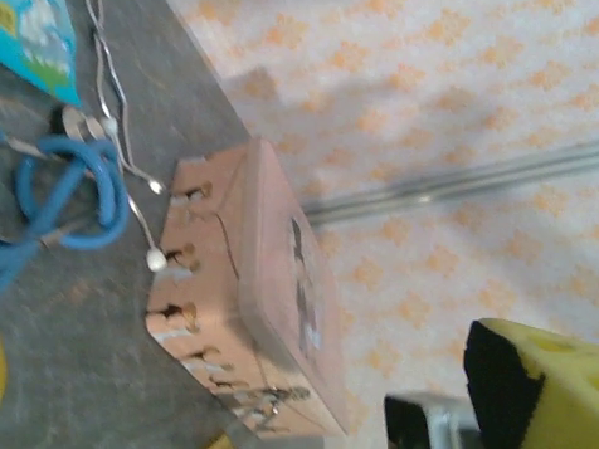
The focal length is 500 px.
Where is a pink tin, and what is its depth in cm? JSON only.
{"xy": [268, 288], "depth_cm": 33.6}
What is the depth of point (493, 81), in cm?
68.4
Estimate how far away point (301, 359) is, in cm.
37.2
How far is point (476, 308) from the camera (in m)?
0.761
